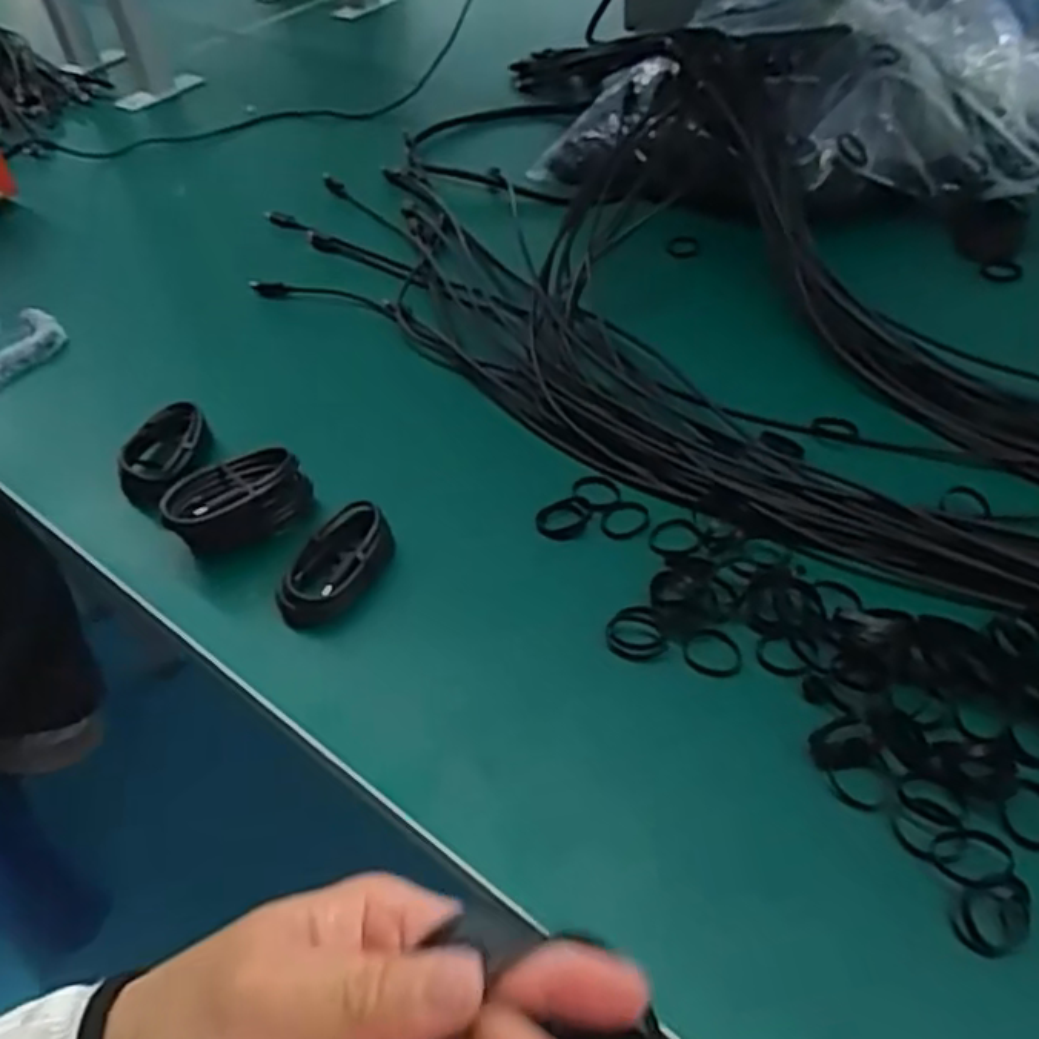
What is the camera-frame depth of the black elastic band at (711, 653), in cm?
43.0
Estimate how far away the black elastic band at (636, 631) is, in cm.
44.1
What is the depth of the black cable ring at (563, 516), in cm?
50.0
